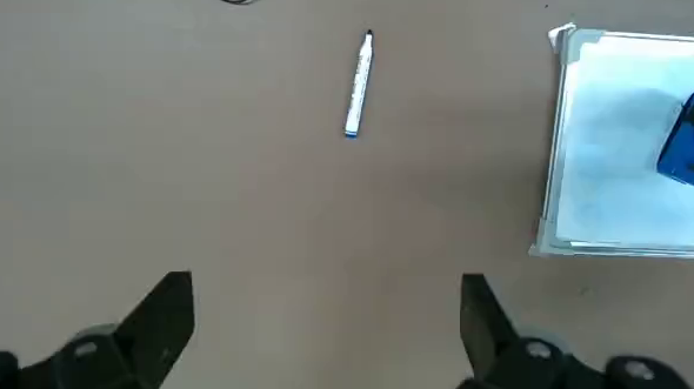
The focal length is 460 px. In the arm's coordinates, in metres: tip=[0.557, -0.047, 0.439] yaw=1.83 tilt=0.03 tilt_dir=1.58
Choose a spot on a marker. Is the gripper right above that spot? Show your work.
Marker: at (359, 81)
Going straight down, the gripper lands at: (341, 126)
Offset right in the image ≈ 0.023 m
Offset up in the image ≈ 0.057 m
Image right, in the arm's axes = (cos(yaw), sin(yaw)) = (cos(1.83), sin(1.83)) = (-0.256, 0.967)
Image up, in the arm's axes = (-sin(yaw), cos(yaw)) = (-0.967, -0.256)
Move = offset right × image right + offset up × image up = 0.023 × (-0.256, 0.967) + 0.057 × (-0.967, -0.256) = (-0.061, 0.008) m
Goal = tip + move = (0.557, -0.047) + (-0.061, 0.008) = (0.496, -0.039) m
Length of the move = √((-0.061)² + 0.008²) = 0.062 m
Lined up (within 0.02 m)? 0.062 ≥ 0.02, so no
